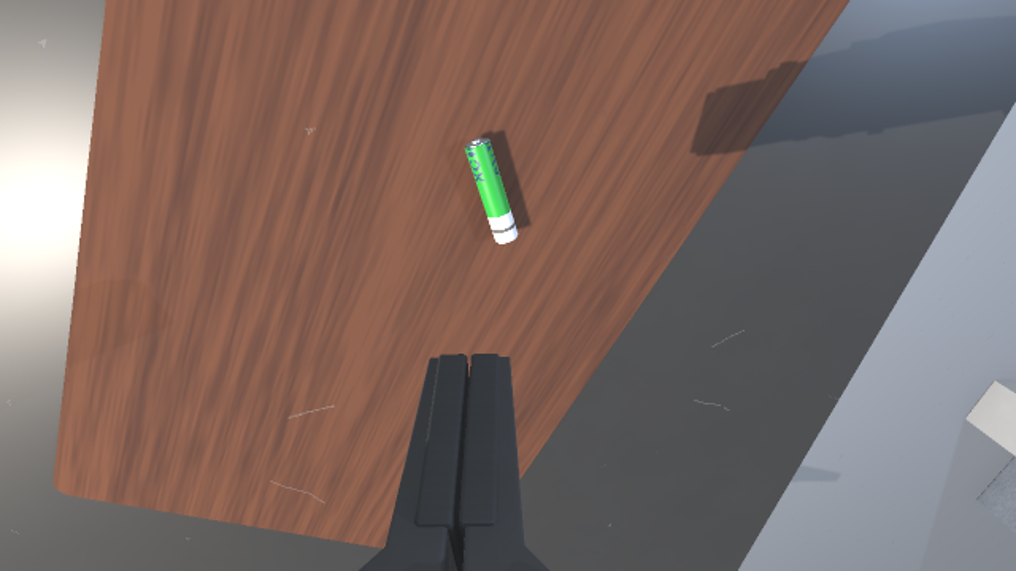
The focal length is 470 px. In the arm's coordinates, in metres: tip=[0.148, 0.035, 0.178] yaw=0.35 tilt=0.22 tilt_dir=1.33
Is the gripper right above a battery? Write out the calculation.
Battery: at (491, 189)
Where the gripper would land: (457, 215)
Offset right in the image ≈ 0.015 m
Offset up in the image ≈ 0.015 m
Image right, in the arm's axes = (cos(yaw), sin(yaw)) = (cos(0.35), sin(0.35)) = (0.939, 0.343)
Image up, in the arm's axes = (-sin(yaw), cos(yaw)) = (-0.343, 0.939)
Move = offset right × image right + offset up × image up = 0.015 × (0.939, 0.343) + 0.015 × (-0.343, 0.939) = (0.009, 0.019) m
Target = tip + move = (0.148, 0.035) + (0.009, 0.019) = (0.157, 0.054) m
Length of the move = √(0.009² + 0.019²) = 0.021 m
Lined up (within 0.02 m)? 0.021 ≥ 0.02, so no
